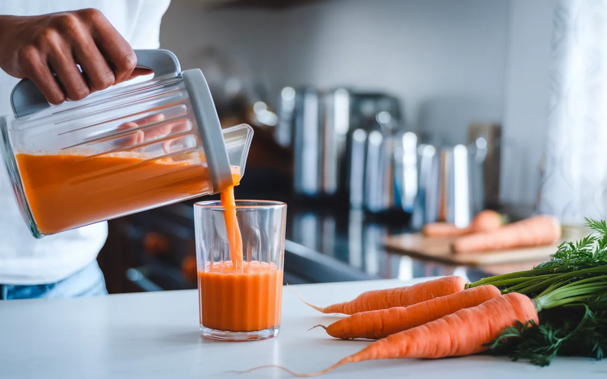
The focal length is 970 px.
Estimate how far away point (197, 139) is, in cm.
81.4
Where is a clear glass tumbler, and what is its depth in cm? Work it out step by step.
Location: (244, 276)
Opposite edges: (238, 339), (242, 200)
Size in the image = √((242 - 238)² + (339 - 200)²) = 139 px
Actual size ≈ 12.5 cm
Depth = focal length × actual size / size in the image = 970 × 12.5 / 139 = 87.2 cm
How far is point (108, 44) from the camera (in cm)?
82.9
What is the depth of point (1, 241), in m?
1.114
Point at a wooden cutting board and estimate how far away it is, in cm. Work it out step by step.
Location: (446, 256)
Opposite edges: (384, 245), (549, 258)
Size in the image = √((549 - 384)² + (258 - 245)²) = 166 px
Actual size ≈ 26.3 cm
Depth = focal length × actual size / size in the image = 970 × 26.3 / 166 = 153.7 cm
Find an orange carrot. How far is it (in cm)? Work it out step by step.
Location: (446, 333)
Opposite edges: (250, 370), (534, 307)
Size in the image = √((534 - 250)² + (370 - 307)²) = 291 px
Actual size ≈ 24.4 cm
Depth = focal length × actual size / size in the image = 970 × 24.4 / 291 = 81.3 cm
